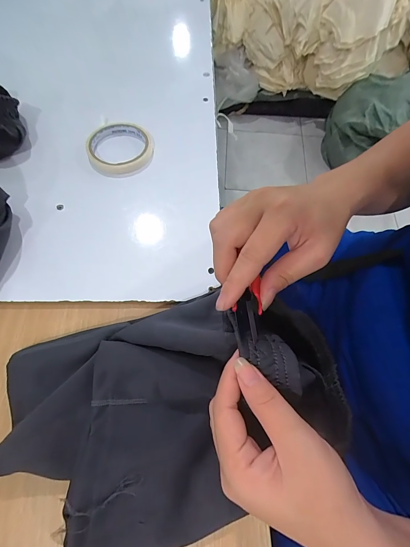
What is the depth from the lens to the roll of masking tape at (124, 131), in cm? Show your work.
Edges: (85, 149), (154, 149)
Actual span across the view ≈ 10.0 cm
Span in pixels = 154 - 85 = 69 px
Focal length ≈ 290 px
Distance = focal length * actual span / span in pixels = 290 * 10.0 / 69 = 42.0 cm
